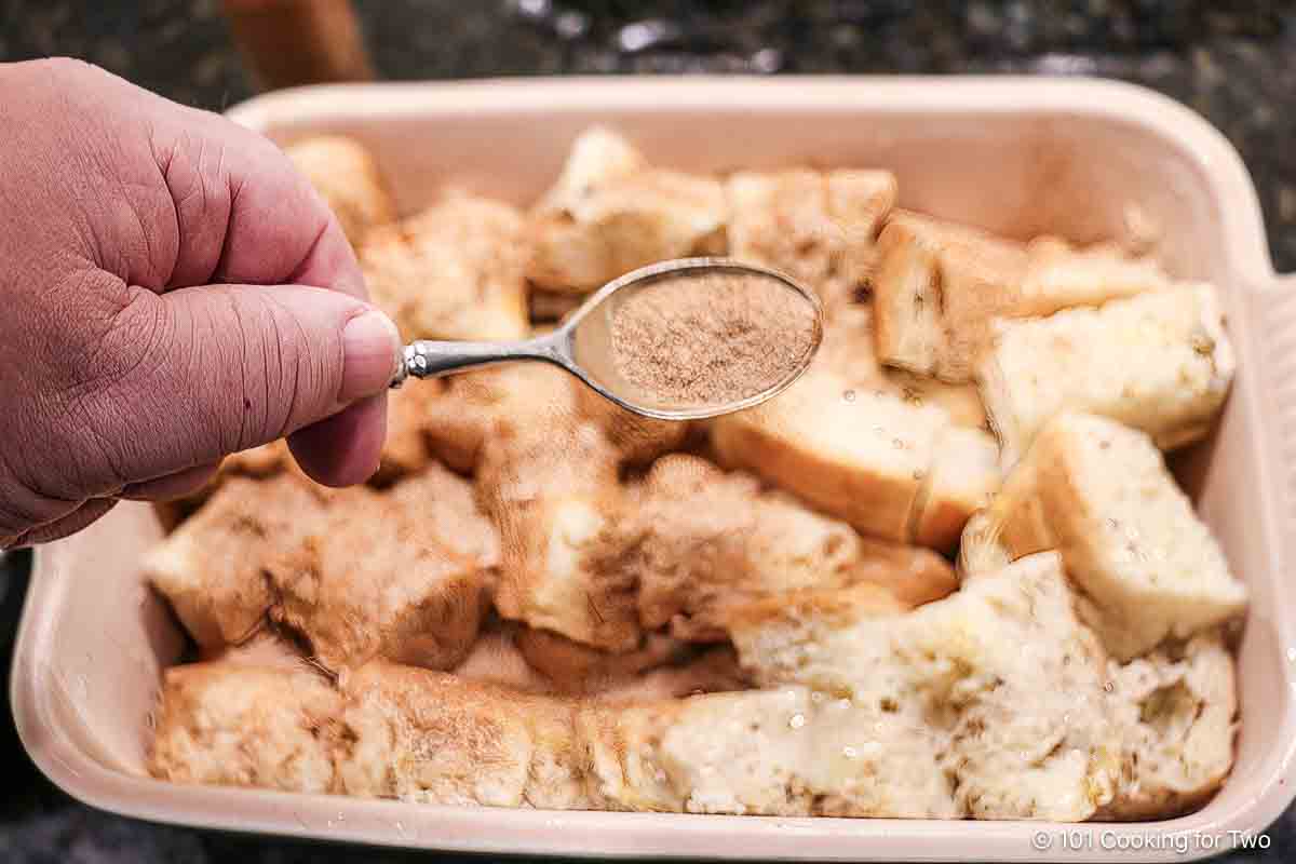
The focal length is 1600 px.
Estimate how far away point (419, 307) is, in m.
0.352
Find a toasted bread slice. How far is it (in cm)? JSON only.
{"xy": [967, 683], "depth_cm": 30.2}
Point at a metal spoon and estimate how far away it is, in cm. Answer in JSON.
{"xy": [597, 348], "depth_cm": 32.6}
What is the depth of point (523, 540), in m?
0.324
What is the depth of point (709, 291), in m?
0.335
